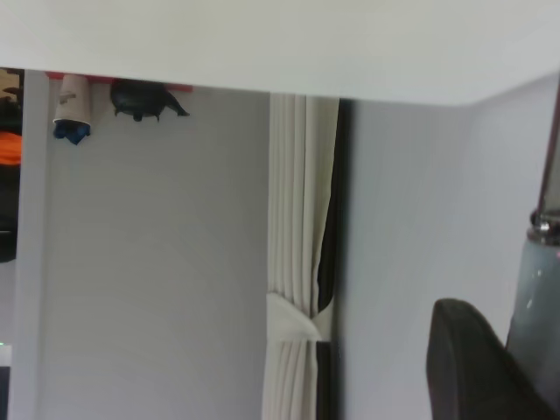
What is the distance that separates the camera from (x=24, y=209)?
4.455ft

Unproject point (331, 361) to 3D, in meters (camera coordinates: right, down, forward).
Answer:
(0.111, 0.360, 1.327)

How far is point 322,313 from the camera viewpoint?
131.1 centimetres

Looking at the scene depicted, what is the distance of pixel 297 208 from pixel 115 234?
48.8 centimetres

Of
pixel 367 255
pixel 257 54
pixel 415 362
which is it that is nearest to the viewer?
pixel 257 54

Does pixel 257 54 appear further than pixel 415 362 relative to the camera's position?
No

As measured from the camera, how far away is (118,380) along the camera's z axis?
1.40 metres

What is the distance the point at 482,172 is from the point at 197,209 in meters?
0.89

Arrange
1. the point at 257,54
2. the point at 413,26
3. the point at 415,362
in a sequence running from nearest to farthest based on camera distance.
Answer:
1. the point at 413,26
2. the point at 257,54
3. the point at 415,362

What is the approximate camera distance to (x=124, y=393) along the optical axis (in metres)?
1.40

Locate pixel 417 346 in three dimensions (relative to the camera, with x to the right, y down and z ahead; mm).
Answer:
(208, 206, 850)

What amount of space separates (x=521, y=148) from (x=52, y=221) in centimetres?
115.2

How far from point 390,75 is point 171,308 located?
1.03 m

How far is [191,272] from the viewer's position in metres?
1.42

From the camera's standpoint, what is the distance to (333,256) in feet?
4.21

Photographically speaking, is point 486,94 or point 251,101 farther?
point 251,101

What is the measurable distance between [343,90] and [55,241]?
102.3 centimetres

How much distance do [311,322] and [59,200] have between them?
0.71 metres

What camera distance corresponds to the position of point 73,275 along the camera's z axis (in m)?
1.38

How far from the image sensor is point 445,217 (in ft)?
2.49

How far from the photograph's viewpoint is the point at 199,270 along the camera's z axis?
1.42m

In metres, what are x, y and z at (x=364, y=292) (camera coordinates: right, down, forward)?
(0.161, 0.157, 1.100)
